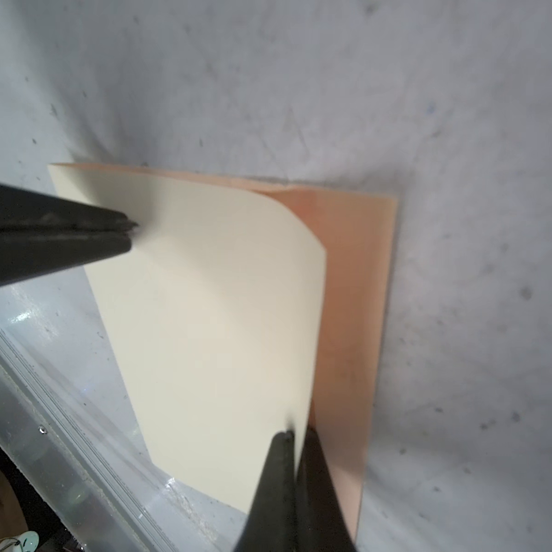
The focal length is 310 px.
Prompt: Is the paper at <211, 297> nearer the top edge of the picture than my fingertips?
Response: Yes.

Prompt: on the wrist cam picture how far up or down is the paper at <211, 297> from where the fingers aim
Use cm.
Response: Up: 4.3 cm.

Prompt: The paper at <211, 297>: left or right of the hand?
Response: Left.

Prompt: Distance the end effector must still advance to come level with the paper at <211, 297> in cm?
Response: 1.4 cm.

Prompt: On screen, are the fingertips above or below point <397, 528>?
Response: Above.

